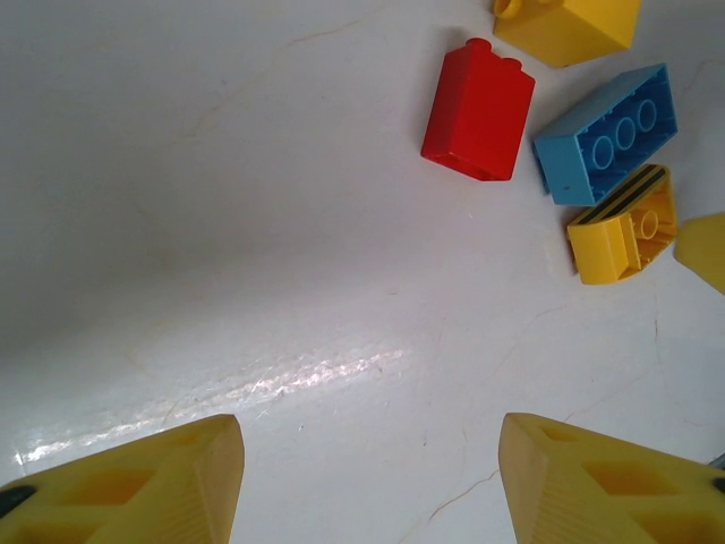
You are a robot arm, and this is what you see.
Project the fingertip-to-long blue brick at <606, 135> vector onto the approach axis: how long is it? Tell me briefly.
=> Roughly 0.116 m.
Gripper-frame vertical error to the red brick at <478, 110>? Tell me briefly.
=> Shift 0.056 m up.
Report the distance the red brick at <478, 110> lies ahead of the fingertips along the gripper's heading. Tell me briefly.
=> 0.090 m more.
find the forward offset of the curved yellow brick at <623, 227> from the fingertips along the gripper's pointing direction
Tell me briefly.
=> Roughly 0.113 m.
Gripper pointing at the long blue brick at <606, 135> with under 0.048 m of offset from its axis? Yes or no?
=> no
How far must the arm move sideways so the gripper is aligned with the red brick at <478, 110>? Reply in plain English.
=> 0.037 m to the right to line up with the red brick at <478, 110>.
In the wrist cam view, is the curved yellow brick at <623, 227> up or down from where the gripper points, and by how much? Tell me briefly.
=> I'd say 0.006 m up.
